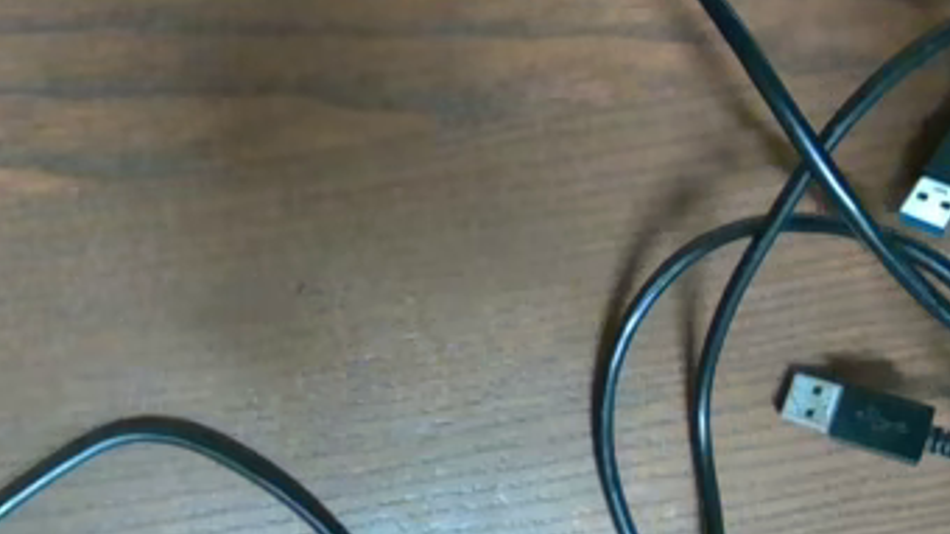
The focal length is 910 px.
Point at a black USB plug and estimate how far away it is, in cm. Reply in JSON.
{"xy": [878, 420], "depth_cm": 22.7}
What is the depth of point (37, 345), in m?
0.214
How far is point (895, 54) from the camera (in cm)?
23.5
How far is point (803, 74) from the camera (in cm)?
23.3
